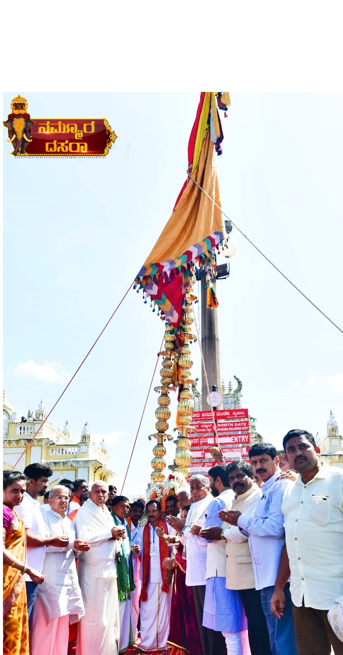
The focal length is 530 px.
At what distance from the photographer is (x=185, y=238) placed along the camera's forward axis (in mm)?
7828

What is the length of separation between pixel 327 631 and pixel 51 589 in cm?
232

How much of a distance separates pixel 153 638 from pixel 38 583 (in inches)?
98.0

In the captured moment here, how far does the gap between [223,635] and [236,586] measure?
0.55 meters

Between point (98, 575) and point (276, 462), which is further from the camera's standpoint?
point (98, 575)

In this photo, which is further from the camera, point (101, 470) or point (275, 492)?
point (101, 470)

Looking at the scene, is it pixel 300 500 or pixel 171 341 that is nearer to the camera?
pixel 300 500

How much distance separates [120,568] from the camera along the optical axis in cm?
518

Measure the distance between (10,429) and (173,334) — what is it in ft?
65.8

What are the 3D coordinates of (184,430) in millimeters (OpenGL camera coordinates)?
(185, -1511, -7711)

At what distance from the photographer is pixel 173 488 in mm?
6449

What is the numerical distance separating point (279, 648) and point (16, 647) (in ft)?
5.76

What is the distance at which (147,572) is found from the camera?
582 centimetres

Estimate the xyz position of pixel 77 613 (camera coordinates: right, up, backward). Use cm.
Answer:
(-78, -237, -437)

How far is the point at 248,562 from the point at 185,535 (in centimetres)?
101

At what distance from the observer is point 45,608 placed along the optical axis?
4168 mm

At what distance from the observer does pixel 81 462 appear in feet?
79.2

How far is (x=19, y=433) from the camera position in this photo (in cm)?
2616

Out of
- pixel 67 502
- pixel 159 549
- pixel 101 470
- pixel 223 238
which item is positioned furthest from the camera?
pixel 101 470

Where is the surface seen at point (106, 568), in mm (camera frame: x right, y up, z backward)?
(-590, -2191, -4797)

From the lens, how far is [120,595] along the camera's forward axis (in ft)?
17.5

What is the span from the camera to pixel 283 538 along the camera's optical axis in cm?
345

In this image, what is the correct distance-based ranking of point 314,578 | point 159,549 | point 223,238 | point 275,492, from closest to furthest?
point 314,578 → point 275,492 → point 159,549 → point 223,238
